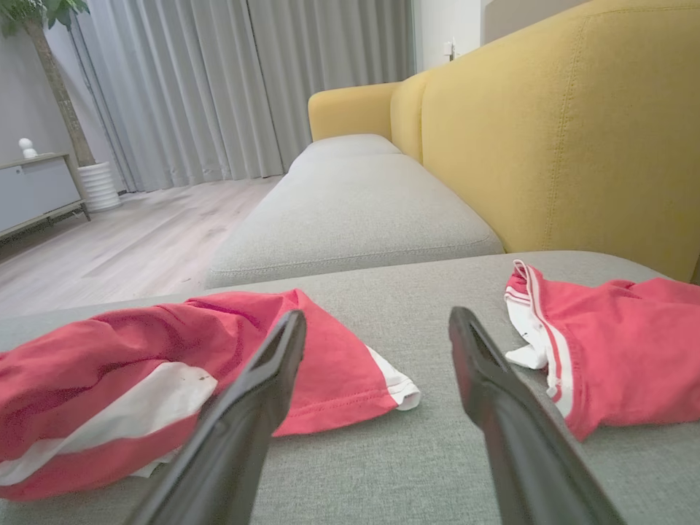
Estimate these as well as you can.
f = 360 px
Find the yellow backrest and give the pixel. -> 584,124
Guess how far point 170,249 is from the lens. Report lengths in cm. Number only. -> 191.8
